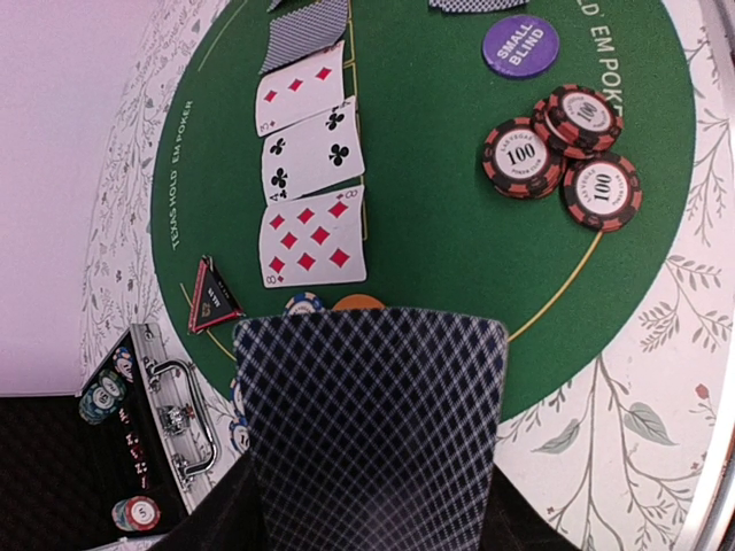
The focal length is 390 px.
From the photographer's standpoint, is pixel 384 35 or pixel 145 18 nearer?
pixel 384 35

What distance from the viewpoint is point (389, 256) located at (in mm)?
226

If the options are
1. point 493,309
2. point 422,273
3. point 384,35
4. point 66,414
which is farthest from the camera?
point 66,414

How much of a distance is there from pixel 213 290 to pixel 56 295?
36.7 centimetres

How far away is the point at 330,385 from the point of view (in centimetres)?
7.6

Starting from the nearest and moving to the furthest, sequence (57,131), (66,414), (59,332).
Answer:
(66,414)
(57,131)
(59,332)

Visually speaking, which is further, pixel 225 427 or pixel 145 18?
pixel 145 18

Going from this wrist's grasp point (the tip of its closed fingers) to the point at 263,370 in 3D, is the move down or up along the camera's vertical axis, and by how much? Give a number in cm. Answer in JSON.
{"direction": "up", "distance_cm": 3.2}

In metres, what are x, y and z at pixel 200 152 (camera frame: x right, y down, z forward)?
(-0.157, -0.113, 0.341)

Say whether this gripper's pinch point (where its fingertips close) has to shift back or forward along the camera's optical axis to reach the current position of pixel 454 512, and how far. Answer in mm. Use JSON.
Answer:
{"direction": "back", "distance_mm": 30}

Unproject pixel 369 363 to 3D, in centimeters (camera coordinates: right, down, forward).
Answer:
(0.1, 1.8, 7.5)

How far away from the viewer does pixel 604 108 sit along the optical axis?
15.9 centimetres

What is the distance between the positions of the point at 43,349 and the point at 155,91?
40.4 cm

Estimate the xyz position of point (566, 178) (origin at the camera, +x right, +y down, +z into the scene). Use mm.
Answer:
(99, -45, 171)

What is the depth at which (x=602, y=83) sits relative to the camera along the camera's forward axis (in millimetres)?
168

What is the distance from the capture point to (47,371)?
0.439 meters

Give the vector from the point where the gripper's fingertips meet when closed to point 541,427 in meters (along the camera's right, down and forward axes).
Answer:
(0.089, 0.028, 0.080)

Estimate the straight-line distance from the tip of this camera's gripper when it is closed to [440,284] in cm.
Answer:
13.0

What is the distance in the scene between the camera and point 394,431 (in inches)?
2.81

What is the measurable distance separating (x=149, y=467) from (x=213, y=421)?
0.124m

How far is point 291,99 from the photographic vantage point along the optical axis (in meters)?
0.275

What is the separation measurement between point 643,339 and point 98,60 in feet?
2.366

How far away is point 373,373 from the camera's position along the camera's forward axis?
0.245ft

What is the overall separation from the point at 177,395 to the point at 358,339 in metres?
0.318

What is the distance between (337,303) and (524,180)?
0.424 feet

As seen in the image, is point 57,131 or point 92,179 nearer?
point 57,131

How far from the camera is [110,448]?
367 mm
